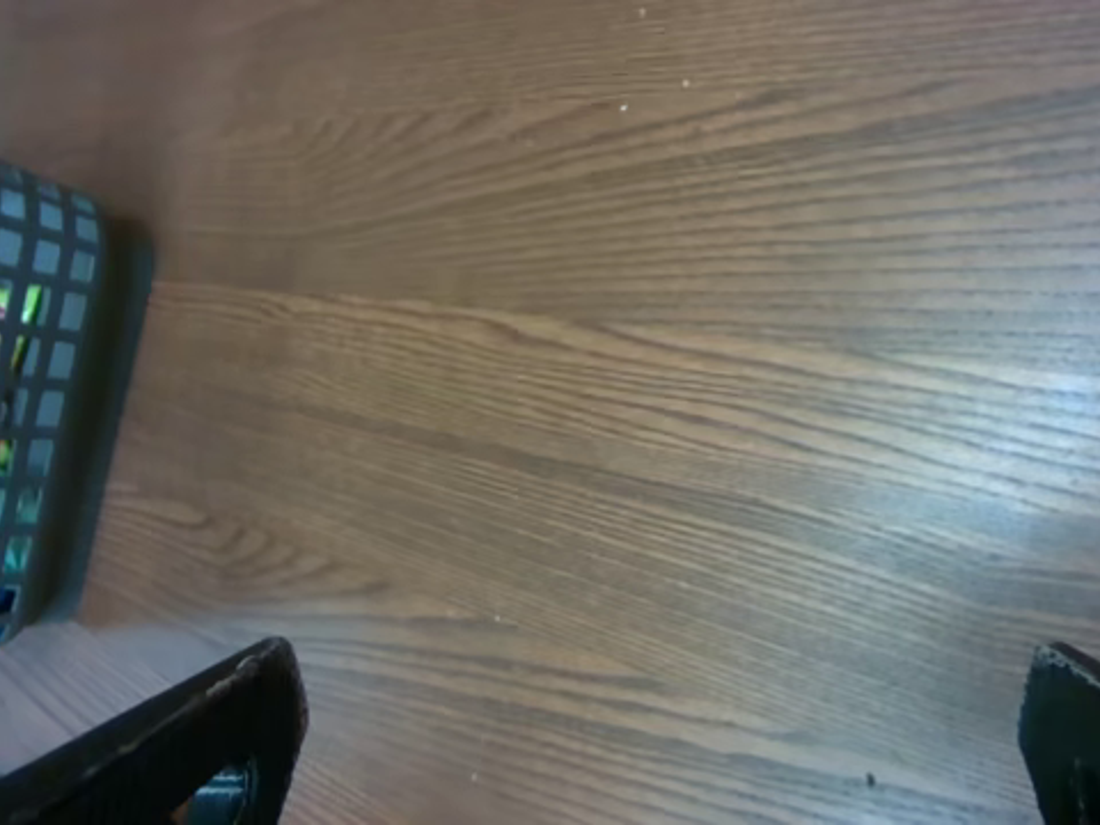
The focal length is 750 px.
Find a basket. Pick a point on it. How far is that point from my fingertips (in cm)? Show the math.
Where the fingertips would meet: at (655, 681), depth: about 9.5 cm
Basket: at (40, 266), depth: about 51.1 cm
Forward = object depth - fingertip depth = 51.1 - 9.5 = 41.6 cm
Right of the fingertips: about -42.9 cm
Down from the fingertips: about -13.3 cm
Total distance = sqrt(forward^2 + right^2 + down^2) = sqrt(41.6^2 + (-42.9)^2 + (-13.3)^2) = 61.2 cm
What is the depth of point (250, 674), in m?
0.08
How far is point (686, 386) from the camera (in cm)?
35.6
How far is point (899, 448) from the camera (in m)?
0.31
